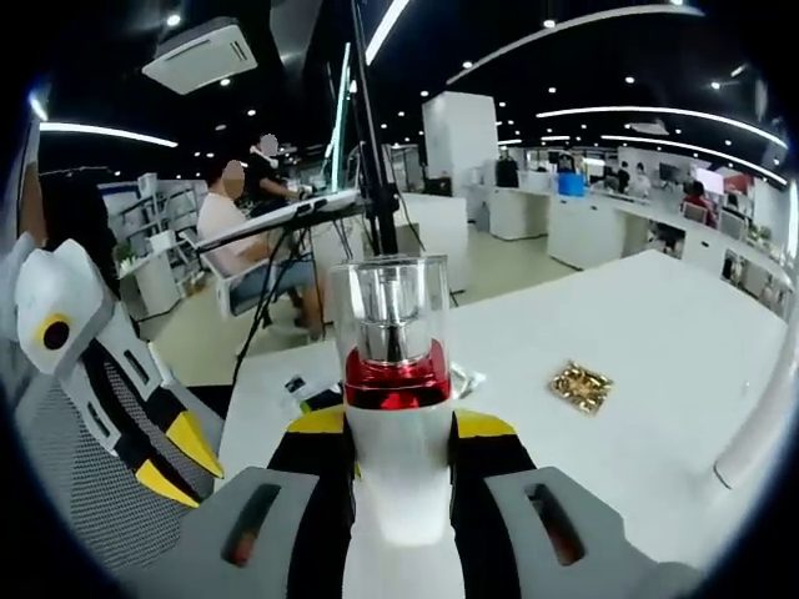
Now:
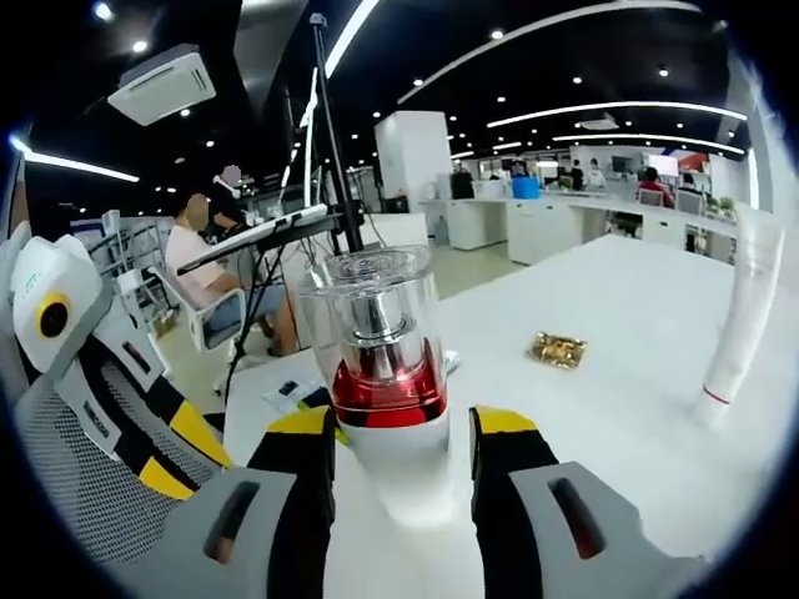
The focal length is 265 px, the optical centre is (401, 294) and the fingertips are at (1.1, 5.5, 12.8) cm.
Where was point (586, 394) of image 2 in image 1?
[599, 446]
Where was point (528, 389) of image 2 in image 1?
[543, 430]
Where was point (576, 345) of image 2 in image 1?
[601, 383]
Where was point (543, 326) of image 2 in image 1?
[571, 353]
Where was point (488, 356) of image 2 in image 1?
[509, 381]
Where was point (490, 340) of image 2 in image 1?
[513, 362]
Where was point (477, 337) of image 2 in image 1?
[501, 355]
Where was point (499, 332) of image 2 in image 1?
[525, 354]
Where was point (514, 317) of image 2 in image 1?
[543, 338]
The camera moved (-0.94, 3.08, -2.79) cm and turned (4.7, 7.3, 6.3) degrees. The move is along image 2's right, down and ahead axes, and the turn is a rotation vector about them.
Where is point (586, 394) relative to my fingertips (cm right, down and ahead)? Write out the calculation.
In image 1: (599, 446)
Lens distortion: too large to triangulate
Depth ≈ 18.8 cm
Right of the camera ≈ 17.1 cm
Down from the camera ≈ 9.3 cm
Offset = (right, down, depth) - fingertips = (17.1, 9.3, 18.8) - (1.1, 5.5, 12.8) = (16.0, 3.8, 6.0) cm
Between the fingers? no
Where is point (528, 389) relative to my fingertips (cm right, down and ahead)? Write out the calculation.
In image 1: (543, 430)
Lens distortion: too large to triangulate
Depth ≈ 21.8 cm
Right of the camera ≈ 12.0 cm
Down from the camera ≈ 9.1 cm
Offset = (right, down, depth) - fingertips = (12.0, 9.1, 21.8) - (1.1, 5.5, 12.8) = (10.9, 3.6, 9.0) cm
Between the fingers? no
